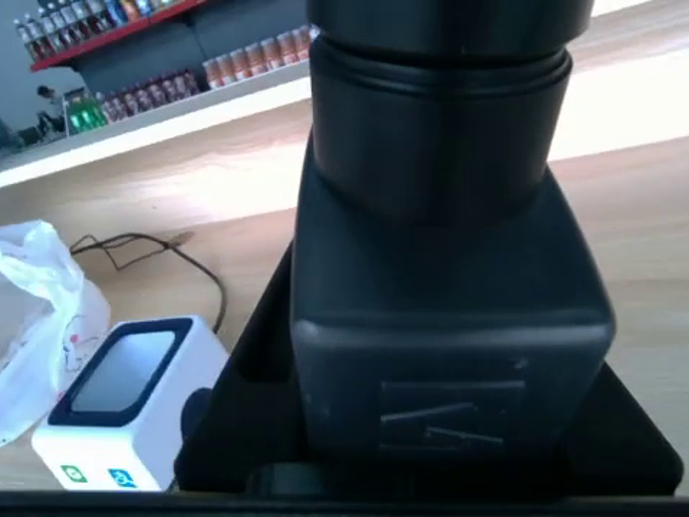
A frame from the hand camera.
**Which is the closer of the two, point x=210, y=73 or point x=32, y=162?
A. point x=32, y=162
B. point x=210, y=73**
A. point x=32, y=162

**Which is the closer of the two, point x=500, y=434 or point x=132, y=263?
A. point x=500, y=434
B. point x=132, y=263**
A. point x=500, y=434

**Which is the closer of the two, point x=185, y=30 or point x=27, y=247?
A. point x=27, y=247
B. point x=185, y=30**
A. point x=27, y=247

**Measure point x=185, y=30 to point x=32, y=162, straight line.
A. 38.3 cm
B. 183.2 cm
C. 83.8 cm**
B. 183.2 cm

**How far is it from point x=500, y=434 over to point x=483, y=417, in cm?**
0.5 cm

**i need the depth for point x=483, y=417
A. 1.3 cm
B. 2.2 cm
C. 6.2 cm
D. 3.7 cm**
C. 6.2 cm

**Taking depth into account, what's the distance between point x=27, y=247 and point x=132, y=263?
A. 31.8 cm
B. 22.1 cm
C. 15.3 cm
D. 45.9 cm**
C. 15.3 cm

